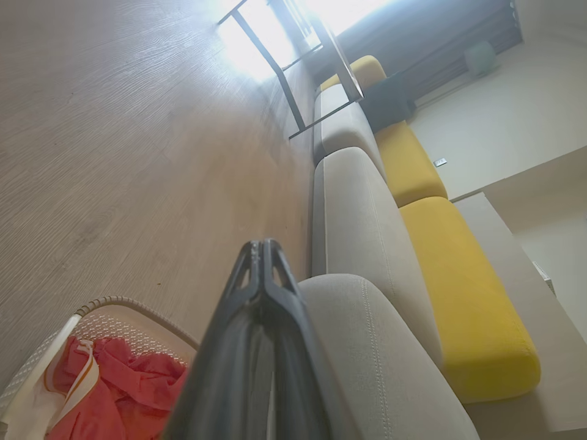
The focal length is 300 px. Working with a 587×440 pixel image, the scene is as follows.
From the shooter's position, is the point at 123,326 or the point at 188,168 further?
the point at 188,168

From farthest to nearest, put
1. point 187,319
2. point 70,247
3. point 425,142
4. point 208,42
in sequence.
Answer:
point 425,142, point 208,42, point 187,319, point 70,247

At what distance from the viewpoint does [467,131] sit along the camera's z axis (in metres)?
2.901

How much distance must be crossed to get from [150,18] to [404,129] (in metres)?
2.239

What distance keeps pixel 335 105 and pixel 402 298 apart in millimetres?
1714

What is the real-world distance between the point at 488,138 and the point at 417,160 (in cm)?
97.6

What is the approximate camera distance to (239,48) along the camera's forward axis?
1.624m

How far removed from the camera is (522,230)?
8.419 feet

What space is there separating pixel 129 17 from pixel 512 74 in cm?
368.1

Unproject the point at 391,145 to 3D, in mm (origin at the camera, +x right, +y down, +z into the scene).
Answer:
(806, -626, 2551)

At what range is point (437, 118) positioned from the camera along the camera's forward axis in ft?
10.735

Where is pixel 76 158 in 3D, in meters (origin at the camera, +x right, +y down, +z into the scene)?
(-0.430, -0.122, 0.551)

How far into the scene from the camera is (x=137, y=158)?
689mm

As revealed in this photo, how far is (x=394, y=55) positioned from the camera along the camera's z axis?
335.0 cm

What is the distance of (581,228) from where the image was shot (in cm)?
235.8

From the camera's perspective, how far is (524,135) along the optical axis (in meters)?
2.518

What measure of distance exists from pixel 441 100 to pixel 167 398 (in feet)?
12.896

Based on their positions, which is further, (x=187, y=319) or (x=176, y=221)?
(x=176, y=221)

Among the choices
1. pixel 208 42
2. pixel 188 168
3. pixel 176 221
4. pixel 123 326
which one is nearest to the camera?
pixel 123 326

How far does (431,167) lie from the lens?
2175 mm

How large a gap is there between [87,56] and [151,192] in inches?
14.68

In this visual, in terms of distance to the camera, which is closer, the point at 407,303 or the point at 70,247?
the point at 70,247

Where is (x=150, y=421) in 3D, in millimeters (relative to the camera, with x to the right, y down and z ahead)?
(-205, 290, 415)
